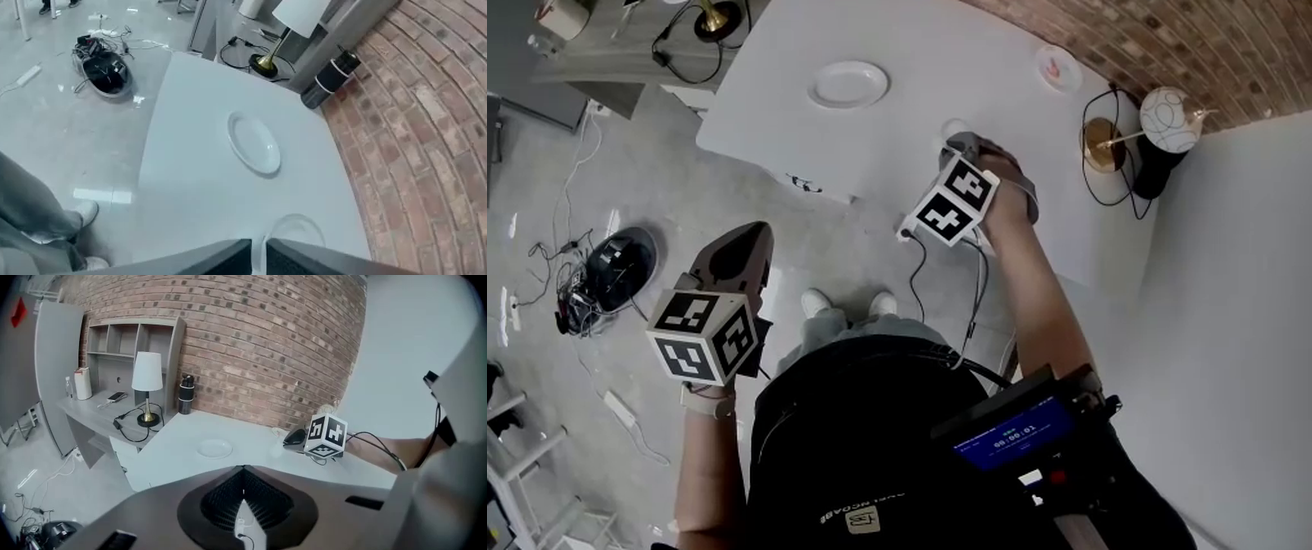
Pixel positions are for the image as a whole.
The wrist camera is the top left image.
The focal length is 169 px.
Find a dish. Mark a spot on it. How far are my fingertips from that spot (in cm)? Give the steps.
Where the fingertips would meet: pixel (245, 236), depth ≈ 10.7 cm
Dish: pixel (256, 144), depth ≈ 40.2 cm
Forward = object depth - fingertip depth = 40.2 - 10.7 = 29.5 cm
Right of the fingertips ≈ 0.6 cm
Down from the fingertips ≈ -8.3 cm
Total distance = √(forward² + right² + down²) = √(29.5² + 0.6² + (-8.3)²) = 30.7 cm
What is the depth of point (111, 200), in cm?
73.8
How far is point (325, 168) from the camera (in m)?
0.498
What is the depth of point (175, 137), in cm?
30.7
